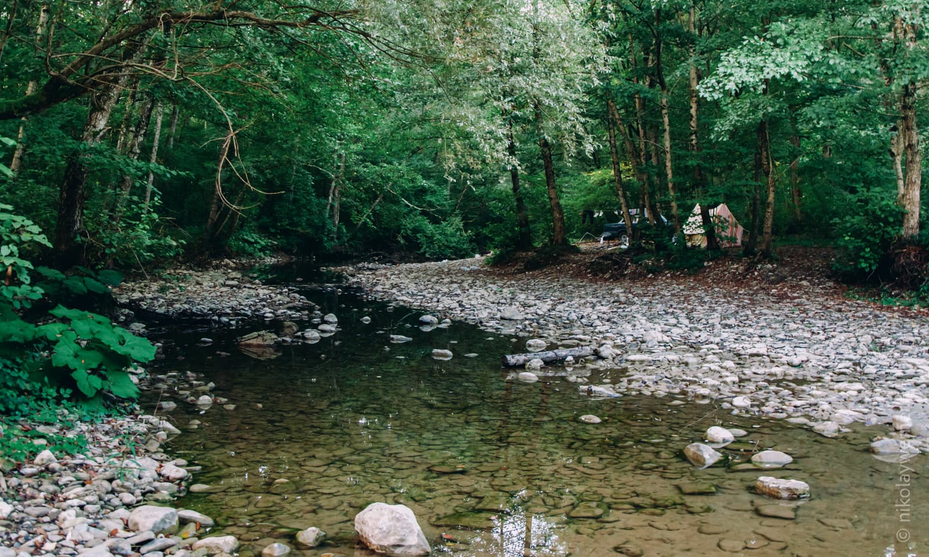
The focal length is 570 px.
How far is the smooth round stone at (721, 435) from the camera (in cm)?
475.4
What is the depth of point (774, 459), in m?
4.277
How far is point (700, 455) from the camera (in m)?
4.367
